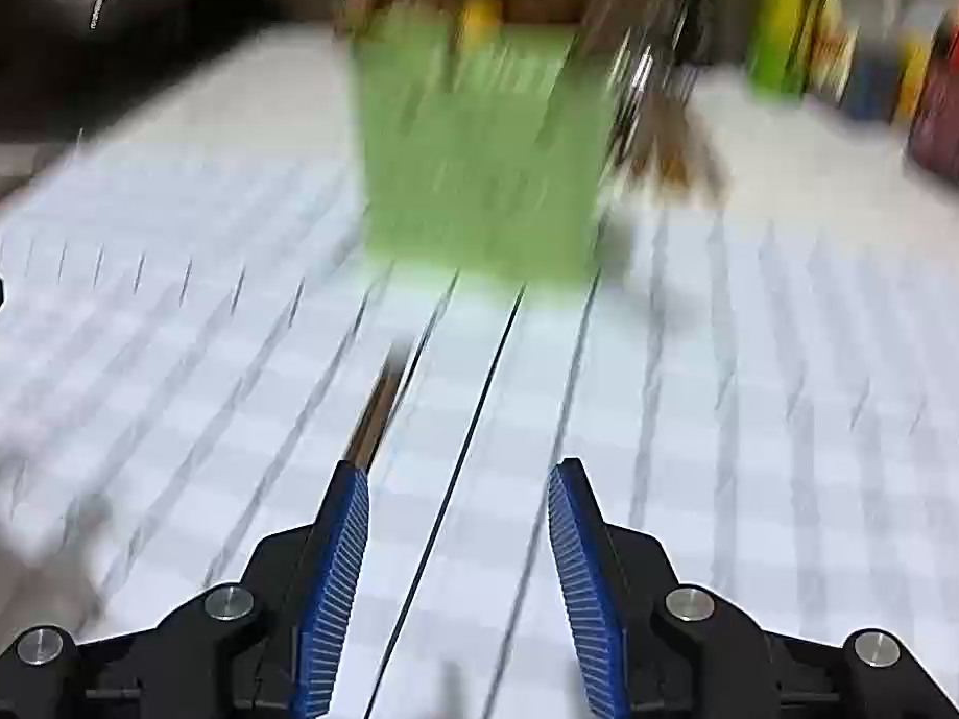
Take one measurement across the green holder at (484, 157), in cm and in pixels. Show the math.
Physical size ≈ 13.1 cm
Opposite edges: (360, 133), (604, 161)
Size in the image = sqrt((604 - 360)^2 + (161 - 133)^2) = 246 px
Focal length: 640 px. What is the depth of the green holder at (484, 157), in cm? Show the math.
Distance from the camera = focal length * physical size / size in the image = 640 * 13.1 / 246 = 34.1 cm
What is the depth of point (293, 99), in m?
0.641
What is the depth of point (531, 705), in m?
0.194
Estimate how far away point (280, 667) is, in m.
0.066
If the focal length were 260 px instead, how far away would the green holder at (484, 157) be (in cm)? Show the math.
Distance from the camera = focal length * physical size / size in the image = 260 * 13.1 / 246 = 13.8 cm
